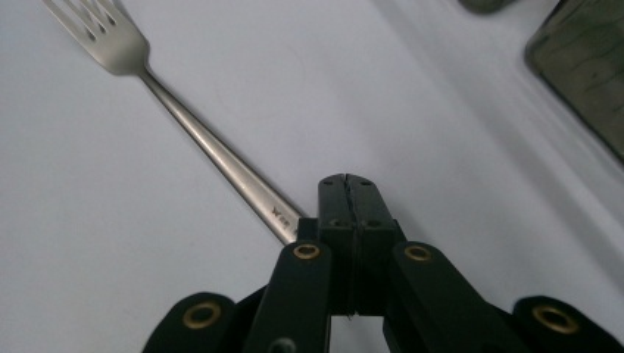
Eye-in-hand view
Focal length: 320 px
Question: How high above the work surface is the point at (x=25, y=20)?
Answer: Its height is 0.0 cm.

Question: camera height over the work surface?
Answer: The camera is at 11.7 cm.

